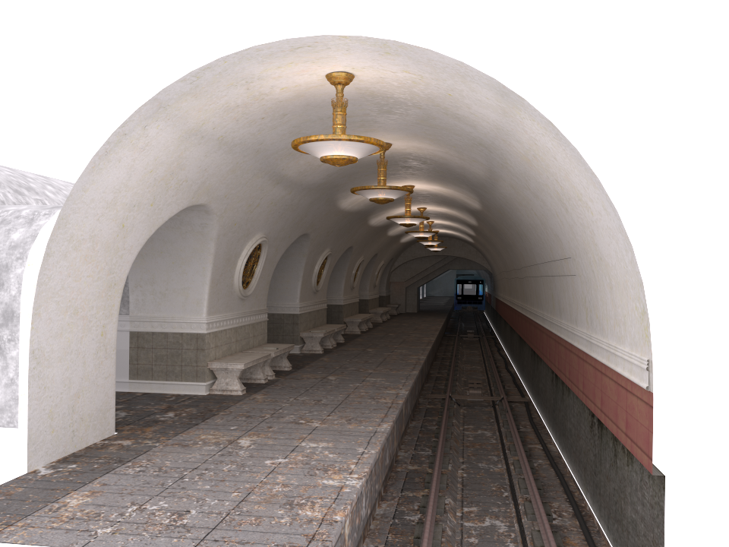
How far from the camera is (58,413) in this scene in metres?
6.81

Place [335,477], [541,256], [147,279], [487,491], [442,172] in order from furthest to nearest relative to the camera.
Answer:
[442,172] > [541,256] > [147,279] > [487,491] > [335,477]

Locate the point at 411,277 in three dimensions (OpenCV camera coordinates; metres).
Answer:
(2.47, 0.22, 35.66)

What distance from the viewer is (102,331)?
25.0 feet

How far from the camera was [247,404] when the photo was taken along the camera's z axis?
32.4 feet

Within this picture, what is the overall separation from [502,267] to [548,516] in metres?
16.7

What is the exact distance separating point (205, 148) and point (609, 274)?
15.5ft

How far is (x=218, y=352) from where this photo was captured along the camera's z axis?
11.2 metres

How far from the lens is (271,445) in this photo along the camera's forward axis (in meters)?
7.48

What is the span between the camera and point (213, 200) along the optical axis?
9348 millimetres

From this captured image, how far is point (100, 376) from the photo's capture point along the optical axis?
24.9 ft

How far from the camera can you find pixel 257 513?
17.5ft

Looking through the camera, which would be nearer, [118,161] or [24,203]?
[118,161]

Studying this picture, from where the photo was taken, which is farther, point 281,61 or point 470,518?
point 470,518

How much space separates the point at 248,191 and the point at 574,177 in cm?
540

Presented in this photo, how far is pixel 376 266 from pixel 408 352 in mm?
11904

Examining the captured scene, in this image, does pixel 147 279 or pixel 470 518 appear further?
pixel 147 279

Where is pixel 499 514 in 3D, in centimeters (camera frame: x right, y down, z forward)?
(173, 310, 863)

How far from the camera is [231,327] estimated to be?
1172cm

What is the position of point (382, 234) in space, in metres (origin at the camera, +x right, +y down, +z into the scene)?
(0.64, -1.39, 24.00)

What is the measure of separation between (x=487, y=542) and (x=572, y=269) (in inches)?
143

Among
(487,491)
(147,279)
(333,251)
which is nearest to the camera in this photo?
(487,491)

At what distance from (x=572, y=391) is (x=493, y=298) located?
27.0m
